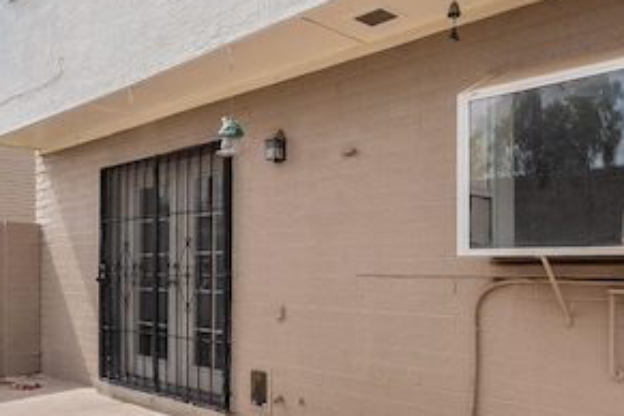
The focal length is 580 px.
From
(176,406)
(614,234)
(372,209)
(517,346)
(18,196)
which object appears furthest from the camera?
(18,196)

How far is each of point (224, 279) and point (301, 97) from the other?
5.52ft

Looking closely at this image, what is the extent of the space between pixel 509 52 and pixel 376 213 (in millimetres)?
1231

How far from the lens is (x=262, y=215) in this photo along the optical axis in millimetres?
4738

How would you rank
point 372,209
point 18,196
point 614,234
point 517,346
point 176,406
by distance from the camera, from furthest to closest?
point 18,196 > point 176,406 > point 372,209 > point 517,346 > point 614,234

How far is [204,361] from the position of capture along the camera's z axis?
17.0 feet

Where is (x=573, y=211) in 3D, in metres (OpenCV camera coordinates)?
(1.23, 0.03, 2.88)

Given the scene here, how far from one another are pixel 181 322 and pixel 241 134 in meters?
2.02

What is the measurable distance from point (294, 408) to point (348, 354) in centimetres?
69

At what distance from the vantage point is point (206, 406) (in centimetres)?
493

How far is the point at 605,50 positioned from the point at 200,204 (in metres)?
3.48

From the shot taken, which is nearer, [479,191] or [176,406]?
[479,191]

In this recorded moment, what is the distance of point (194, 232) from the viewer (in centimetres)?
542

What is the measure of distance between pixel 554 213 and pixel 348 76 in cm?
186

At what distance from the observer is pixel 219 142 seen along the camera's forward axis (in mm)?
5136

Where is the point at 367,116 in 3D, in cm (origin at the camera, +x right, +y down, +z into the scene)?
(36, -60, 409)

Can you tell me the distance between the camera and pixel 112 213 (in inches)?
251

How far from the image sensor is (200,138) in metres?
5.31

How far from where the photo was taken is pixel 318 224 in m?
4.31

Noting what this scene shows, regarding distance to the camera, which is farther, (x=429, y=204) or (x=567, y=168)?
(x=429, y=204)

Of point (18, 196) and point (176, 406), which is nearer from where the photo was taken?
point (176, 406)

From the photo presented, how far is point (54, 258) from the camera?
705cm

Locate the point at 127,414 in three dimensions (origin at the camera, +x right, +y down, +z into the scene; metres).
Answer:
(-1.73, 1.94, 5.18)
